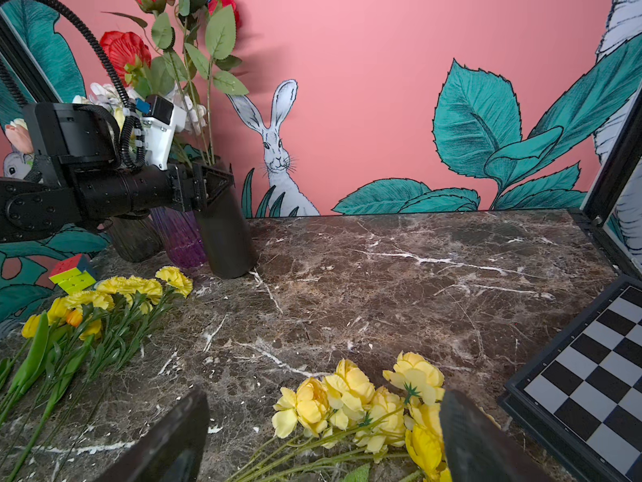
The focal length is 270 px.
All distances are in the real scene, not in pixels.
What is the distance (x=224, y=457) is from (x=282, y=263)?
0.32 meters

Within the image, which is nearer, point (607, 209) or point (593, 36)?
point (593, 36)

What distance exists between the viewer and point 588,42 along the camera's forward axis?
1.405ft

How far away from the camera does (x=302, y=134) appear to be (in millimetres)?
611

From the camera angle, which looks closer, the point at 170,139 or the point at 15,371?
the point at 170,139

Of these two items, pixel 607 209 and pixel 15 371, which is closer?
pixel 15 371

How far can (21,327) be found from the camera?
22.00 inches

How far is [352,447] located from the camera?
303 mm

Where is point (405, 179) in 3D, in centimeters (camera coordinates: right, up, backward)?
(19.3, 13.0, -62.1)

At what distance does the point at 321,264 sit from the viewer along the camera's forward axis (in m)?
0.55

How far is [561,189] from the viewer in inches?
22.08

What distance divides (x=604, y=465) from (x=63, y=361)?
27.76 inches

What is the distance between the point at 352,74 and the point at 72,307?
650mm

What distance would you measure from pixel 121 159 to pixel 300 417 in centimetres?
36.9

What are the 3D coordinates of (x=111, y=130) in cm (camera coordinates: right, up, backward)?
(-25.7, 12.6, -33.5)

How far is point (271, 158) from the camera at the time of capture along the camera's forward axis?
661 mm

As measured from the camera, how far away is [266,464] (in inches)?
12.11
